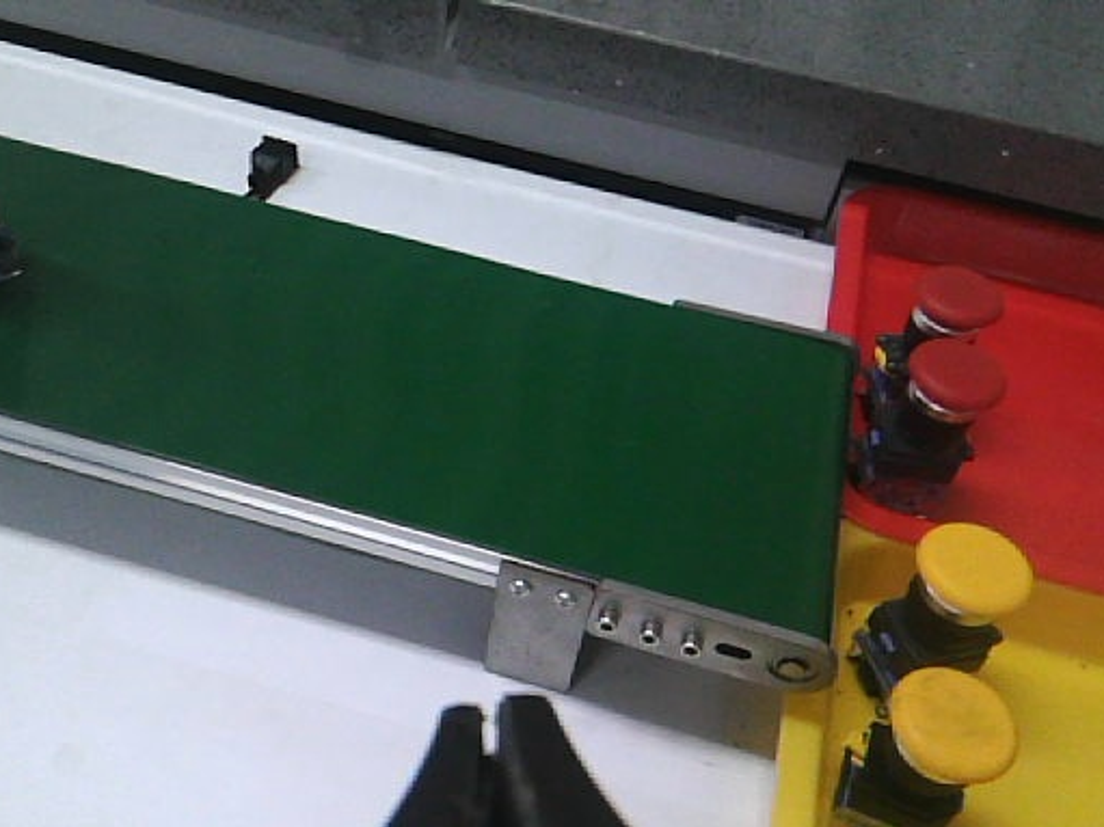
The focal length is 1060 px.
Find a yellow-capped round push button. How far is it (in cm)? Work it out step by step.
Position in the image: (977, 573)
Edge pixels: (945, 526), (1004, 614)
Size in pixels = √((1004 - 945)² + (614 - 526)²) = 106 px
Actual size ≈ 3.5 cm
Depth = focal length × actual size / size in pixels = 1060 × 3.5 / 106 = 35.0 cm
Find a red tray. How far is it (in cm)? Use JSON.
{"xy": [1079, 469], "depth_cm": 49.4}
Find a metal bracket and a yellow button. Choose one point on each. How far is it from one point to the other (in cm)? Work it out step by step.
Metal bracket: at (541, 603), depth ≈ 36.1 cm
Yellow button: at (953, 724), depth ≈ 31.8 cm
Offset in the image plane ≈ 12.4 cm
Depth offset = 36.1 - 31.8 = 4.3 cm
Straight-line distance = √(offset in the image plane² + depth offset²) = √(12.4² + 4.3²) = 13.1 cm
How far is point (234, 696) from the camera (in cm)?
39.1
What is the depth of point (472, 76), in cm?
58.9
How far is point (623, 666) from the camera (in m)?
0.41
